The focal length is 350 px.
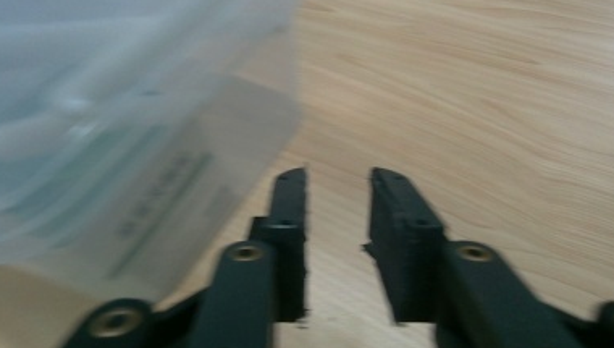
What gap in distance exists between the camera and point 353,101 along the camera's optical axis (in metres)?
0.258

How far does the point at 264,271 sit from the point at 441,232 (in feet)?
0.124

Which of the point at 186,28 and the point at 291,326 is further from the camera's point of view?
the point at 291,326

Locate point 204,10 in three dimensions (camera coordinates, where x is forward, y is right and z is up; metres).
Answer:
(0.132, -0.039, 0.062)

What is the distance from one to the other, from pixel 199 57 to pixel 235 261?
9.5 cm

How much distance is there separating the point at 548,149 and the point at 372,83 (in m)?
0.126

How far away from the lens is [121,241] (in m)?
0.145

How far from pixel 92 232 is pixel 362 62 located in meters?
0.226

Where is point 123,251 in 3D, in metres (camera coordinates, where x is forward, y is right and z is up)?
(0.145, -0.076, -0.032)

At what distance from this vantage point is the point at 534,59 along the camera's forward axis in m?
0.269

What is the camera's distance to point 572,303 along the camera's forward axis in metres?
0.171

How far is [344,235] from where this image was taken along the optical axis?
20.0 centimetres

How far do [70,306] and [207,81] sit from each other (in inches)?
5.77

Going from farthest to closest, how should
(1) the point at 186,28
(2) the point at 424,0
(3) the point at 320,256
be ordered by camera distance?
(2) the point at 424,0 > (3) the point at 320,256 > (1) the point at 186,28

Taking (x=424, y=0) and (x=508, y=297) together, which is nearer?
(x=508, y=297)

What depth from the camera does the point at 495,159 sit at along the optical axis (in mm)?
221

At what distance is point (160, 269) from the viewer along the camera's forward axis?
17.5cm

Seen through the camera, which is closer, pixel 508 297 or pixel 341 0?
pixel 508 297

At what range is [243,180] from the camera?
206 millimetres

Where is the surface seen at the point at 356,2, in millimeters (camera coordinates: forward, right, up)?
(330, 46, 161)

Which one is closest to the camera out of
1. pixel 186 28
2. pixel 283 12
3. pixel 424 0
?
pixel 186 28

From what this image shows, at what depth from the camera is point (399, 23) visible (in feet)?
1.006

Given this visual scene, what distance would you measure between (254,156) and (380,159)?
81mm
